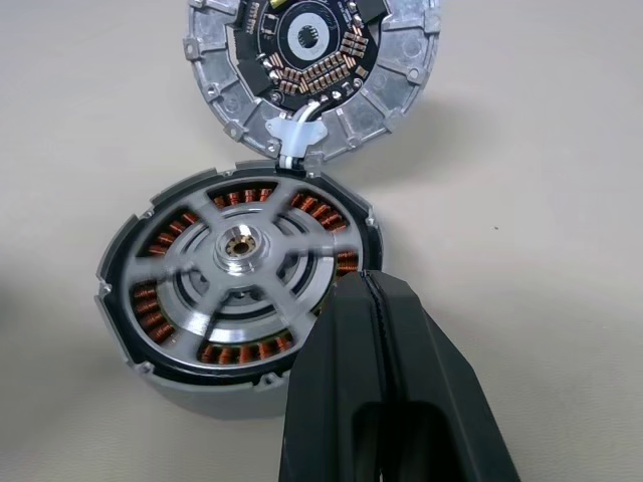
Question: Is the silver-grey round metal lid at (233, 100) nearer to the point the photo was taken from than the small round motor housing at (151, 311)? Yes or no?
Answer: No

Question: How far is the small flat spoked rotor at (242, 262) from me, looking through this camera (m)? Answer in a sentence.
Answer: The z-distance from the camera to the small flat spoked rotor at (242, 262) is 0.130 m.

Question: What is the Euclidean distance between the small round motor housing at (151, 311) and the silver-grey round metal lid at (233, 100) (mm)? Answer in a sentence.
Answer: The actual distance between the small round motor housing at (151, 311) and the silver-grey round metal lid at (233, 100) is close to 85 mm.

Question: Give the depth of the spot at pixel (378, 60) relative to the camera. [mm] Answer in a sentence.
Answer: Seen from the camera, the spot at pixel (378, 60) lies at a depth of 139 mm.

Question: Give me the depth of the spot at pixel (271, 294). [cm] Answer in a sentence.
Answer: The spot at pixel (271, 294) has a depth from the camera of 12.3 cm.

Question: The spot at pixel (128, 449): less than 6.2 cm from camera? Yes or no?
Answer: No

